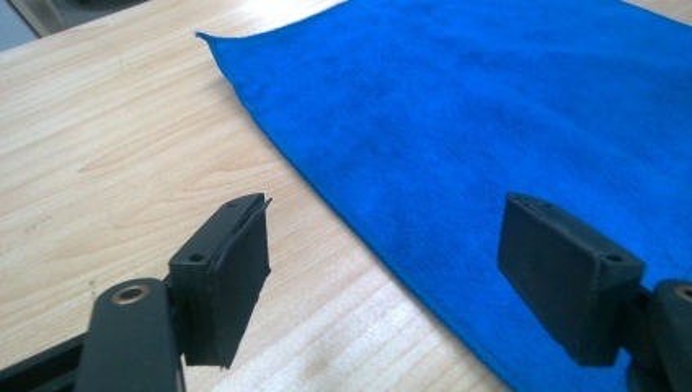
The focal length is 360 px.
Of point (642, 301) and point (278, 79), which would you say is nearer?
point (642, 301)

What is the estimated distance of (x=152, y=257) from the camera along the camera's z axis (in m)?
0.18

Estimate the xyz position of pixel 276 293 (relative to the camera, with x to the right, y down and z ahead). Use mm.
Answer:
(-33, 46, 166)

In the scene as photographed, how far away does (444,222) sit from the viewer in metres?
0.18

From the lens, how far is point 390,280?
167 millimetres

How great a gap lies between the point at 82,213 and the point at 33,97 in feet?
0.43

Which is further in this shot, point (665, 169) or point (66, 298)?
point (665, 169)

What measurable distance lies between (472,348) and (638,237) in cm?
10.2

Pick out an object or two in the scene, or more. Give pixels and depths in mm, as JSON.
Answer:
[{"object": "cloth", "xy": [490, 98], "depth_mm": 228}]

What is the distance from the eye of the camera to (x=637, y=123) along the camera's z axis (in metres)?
0.21

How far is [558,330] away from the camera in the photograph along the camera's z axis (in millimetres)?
78

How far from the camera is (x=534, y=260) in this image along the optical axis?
0.09 m

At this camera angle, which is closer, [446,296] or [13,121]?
[446,296]

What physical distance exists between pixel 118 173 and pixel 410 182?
0.573ft

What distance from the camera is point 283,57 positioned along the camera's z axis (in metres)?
0.27

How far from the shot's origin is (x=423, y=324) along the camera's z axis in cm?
15.5

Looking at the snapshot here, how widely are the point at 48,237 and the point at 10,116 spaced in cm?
12.4

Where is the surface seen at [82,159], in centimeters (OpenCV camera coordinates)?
(-16.7, -2.3, 22.2)
